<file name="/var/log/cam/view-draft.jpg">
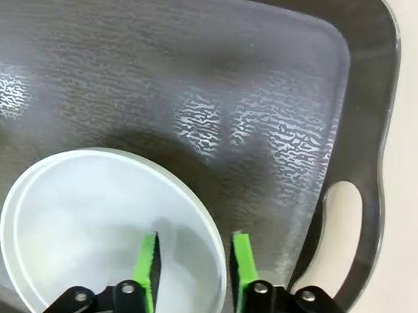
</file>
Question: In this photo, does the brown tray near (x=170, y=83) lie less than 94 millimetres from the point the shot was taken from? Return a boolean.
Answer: False

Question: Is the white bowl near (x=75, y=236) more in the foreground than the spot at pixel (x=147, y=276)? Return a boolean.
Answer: False

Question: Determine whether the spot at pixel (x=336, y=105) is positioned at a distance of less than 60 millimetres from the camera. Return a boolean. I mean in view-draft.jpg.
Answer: False

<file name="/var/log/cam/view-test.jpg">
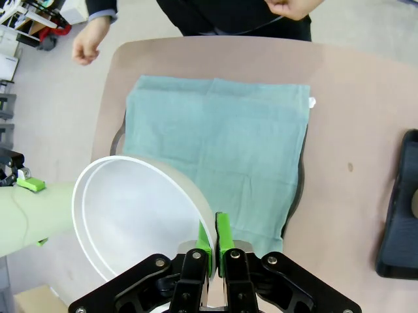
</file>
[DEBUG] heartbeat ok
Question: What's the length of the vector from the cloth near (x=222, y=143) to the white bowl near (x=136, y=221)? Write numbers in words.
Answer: Three hundred nine millimetres.

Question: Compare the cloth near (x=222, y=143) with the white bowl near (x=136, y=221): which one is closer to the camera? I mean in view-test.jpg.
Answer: The white bowl.

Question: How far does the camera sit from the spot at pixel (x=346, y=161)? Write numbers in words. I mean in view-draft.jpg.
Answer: One hundred fifty-five millimetres.

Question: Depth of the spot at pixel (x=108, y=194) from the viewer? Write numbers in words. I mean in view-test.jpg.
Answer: One hundred sixty-five millimetres.

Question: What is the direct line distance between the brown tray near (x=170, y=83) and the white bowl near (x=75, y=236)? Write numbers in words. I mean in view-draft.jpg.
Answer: Ninety-eight millimetres.

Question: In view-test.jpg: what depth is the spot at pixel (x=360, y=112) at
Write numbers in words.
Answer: Three hundred eighty-four millimetres.

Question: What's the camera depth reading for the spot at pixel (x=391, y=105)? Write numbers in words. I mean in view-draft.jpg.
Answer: One hundred thirty-four millimetres.

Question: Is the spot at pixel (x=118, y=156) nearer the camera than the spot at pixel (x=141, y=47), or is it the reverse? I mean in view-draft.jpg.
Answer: The spot at pixel (x=118, y=156).

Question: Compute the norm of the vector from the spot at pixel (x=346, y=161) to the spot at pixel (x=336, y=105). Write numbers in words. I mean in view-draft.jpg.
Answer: Thirty-one millimetres.

